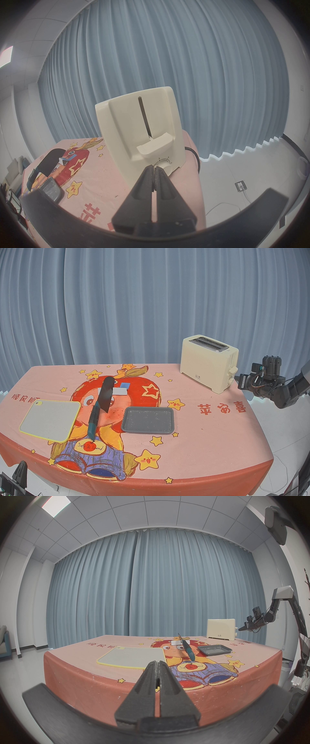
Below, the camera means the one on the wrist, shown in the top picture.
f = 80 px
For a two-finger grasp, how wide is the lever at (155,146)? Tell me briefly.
My estimate is 0.022 m.
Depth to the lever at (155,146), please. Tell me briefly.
Roughly 0.106 m.
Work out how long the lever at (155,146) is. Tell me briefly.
It's about 0.048 m long.
